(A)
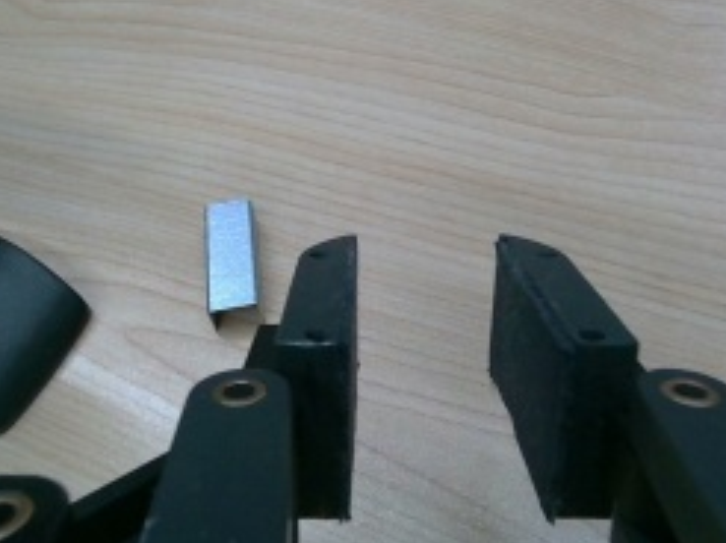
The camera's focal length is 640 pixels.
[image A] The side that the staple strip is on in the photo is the left.
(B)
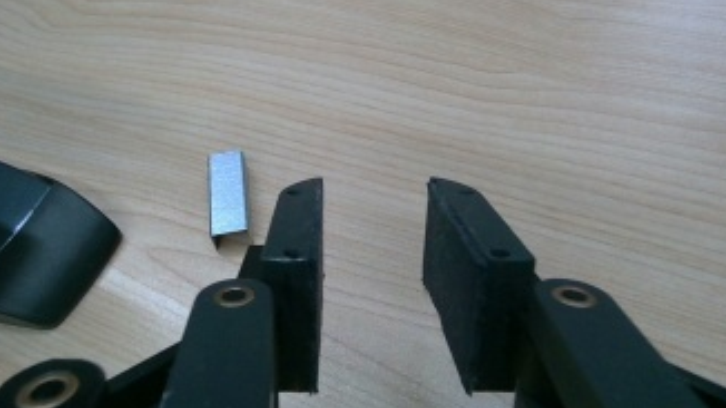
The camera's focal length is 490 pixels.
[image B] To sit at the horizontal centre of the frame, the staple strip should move right.
